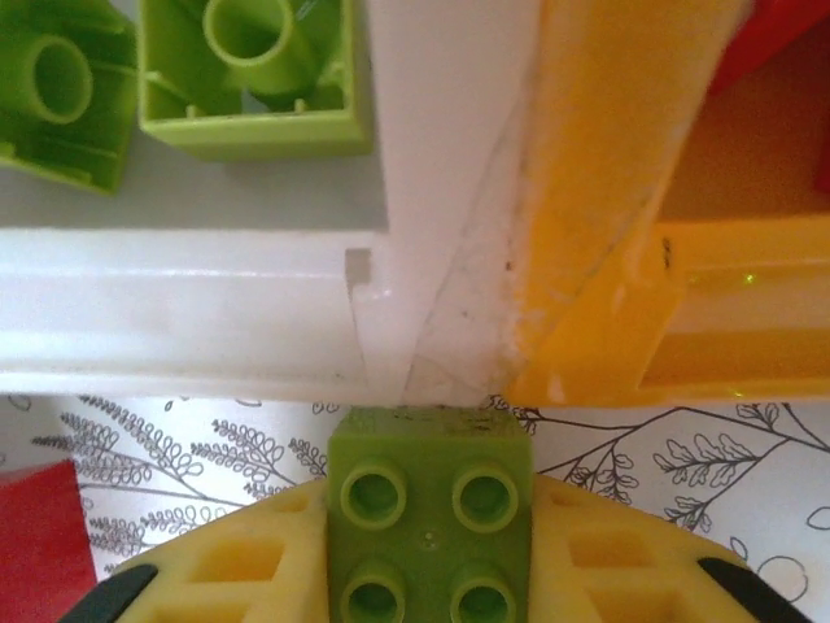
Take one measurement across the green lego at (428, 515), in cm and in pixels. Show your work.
Actual span ≈ 3.0 cm
Edge pixels: (328, 515), (529, 515)
Span in the image = 529 - 328 = 201 px
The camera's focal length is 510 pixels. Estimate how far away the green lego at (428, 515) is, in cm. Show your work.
Distance from the camera = focal length · actual span / span in the image = 510 · 3.0 / 201 = 7.6 cm
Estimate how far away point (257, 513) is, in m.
0.077
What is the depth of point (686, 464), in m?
0.094
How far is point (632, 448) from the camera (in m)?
0.095
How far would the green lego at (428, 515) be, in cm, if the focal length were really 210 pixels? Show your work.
Distance from the camera = focal length · actual span / span in the image = 210 · 3.0 / 201 = 3.1 cm
